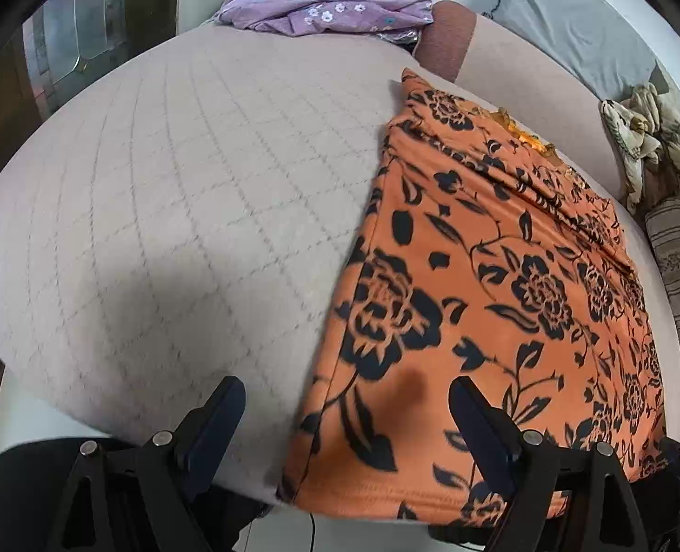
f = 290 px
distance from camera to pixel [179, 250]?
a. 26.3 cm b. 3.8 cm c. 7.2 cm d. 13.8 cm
d. 13.8 cm
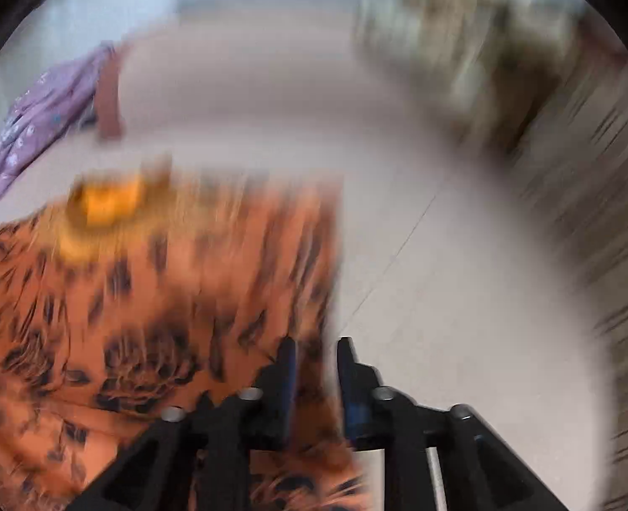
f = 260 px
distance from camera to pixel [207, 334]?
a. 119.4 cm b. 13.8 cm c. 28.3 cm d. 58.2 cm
b. 13.8 cm
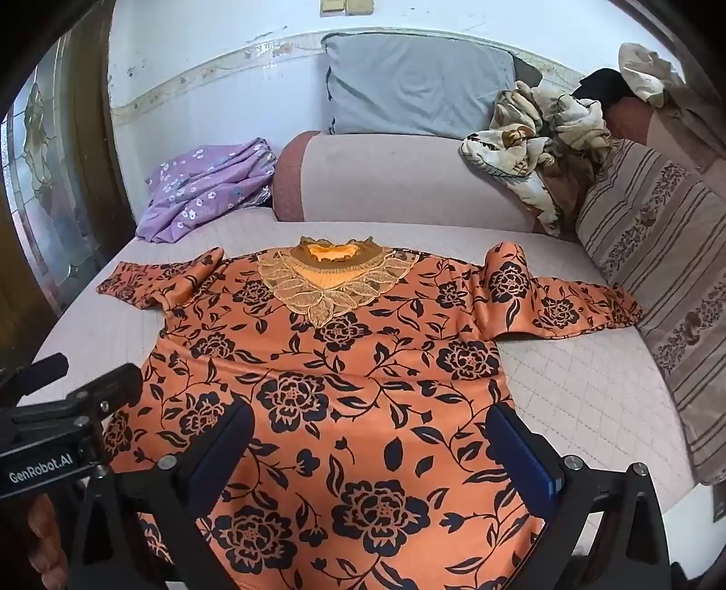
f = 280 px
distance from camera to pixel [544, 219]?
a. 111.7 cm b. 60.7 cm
b. 60.7 cm
